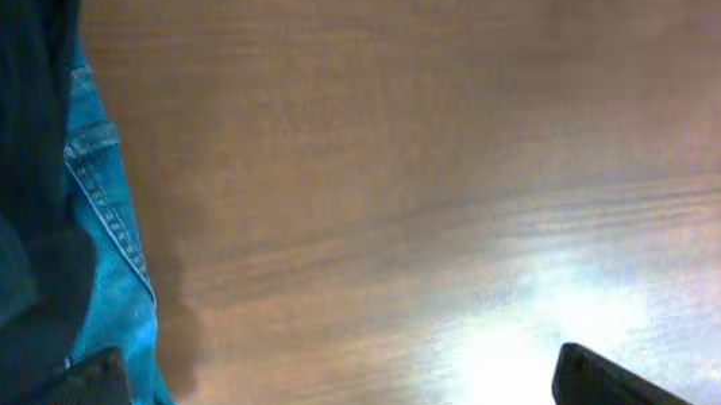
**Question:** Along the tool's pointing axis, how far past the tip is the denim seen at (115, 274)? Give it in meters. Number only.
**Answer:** 0.171

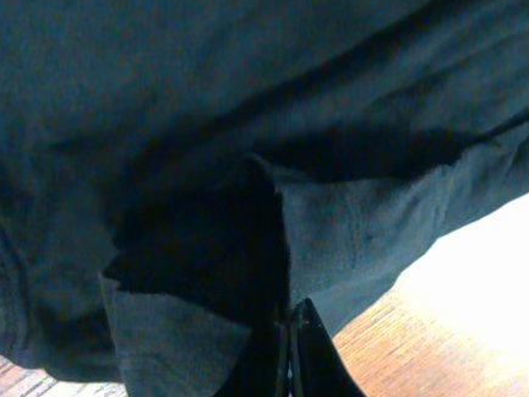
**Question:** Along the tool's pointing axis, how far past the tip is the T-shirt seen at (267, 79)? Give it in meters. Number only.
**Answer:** 0.097

